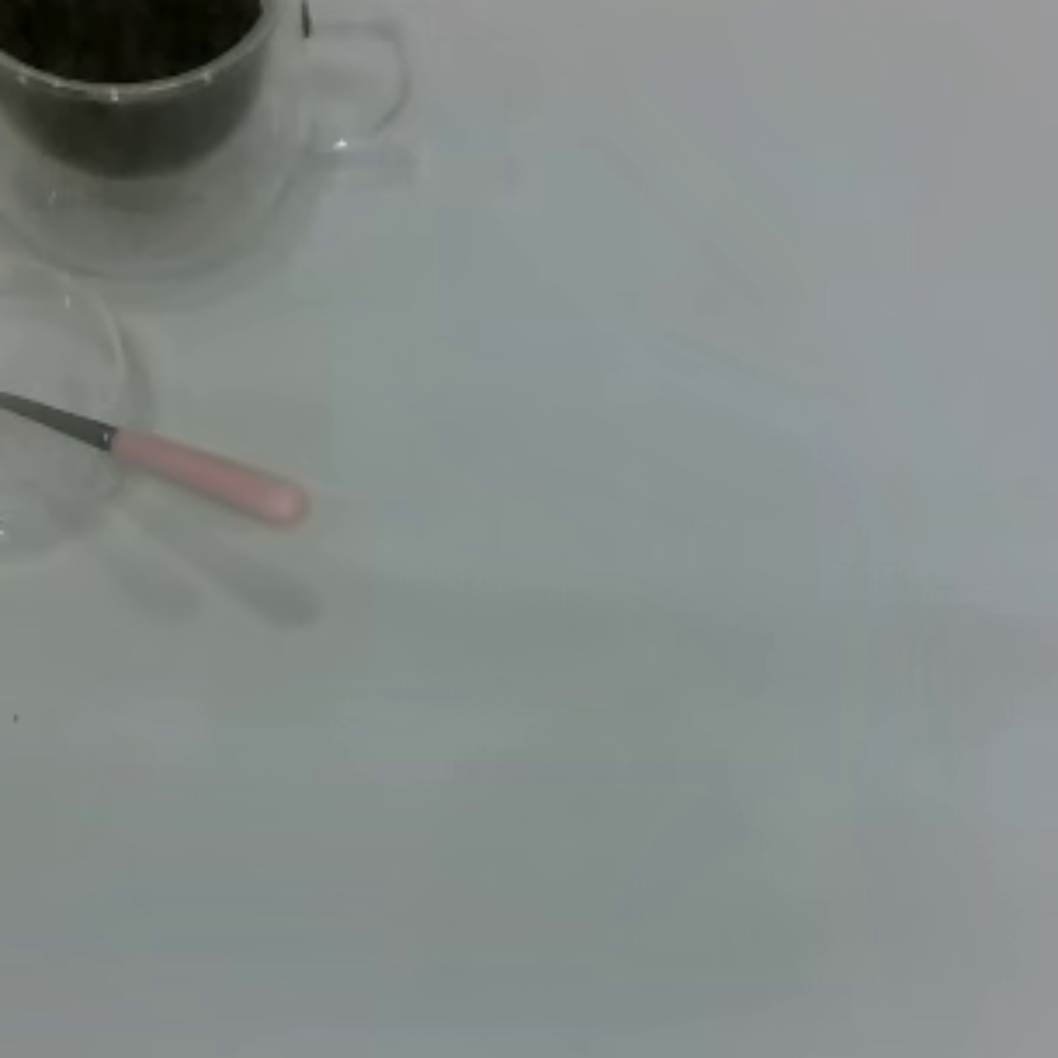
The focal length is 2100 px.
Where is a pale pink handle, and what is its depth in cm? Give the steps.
Pixel: (230, 483)
Endpoints: (115, 435), (304, 512)
Size in the image = √((304 − 115)² + (512 − 435)²) = 204 px
Physical size ≈ 5.5 cm
Distance = focal length × physical size ÷ size in the image = 2100 × 5.5 ÷ 204 = 56.6 cm
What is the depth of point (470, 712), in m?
0.520
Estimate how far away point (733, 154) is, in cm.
60.9
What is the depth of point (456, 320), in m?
0.577
